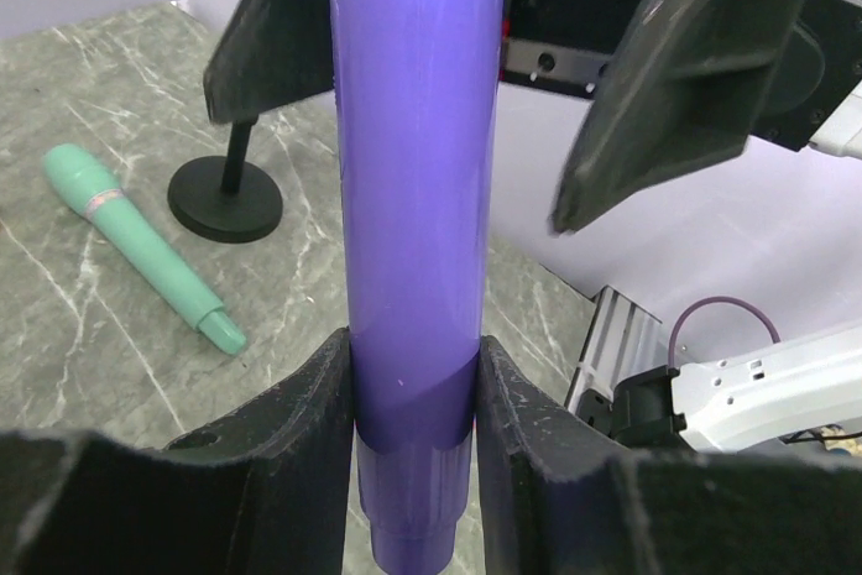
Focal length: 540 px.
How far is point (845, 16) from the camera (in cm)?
19.7
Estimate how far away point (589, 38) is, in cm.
16.8
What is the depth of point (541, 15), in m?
0.169
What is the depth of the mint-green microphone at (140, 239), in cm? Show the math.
Physical size ~ 23.6 cm
Edges: (50, 149), (244, 343)
Size in the image = sqrt((244 - 50)**2 + (343 - 149)**2) = 274 px
Distance from the camera = focal length * physical size / size in the image = 540 * 23.6 / 274 = 46.5 cm
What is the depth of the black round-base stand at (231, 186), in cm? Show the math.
Physical size ~ 10.6 cm
Edges: (171, 209), (266, 174)
Size in the image = sqrt((266 - 171)**2 + (209 - 174)**2) = 101 px
Distance from the camera = focal length * physical size / size in the image = 540 * 10.6 / 101 = 56.7 cm
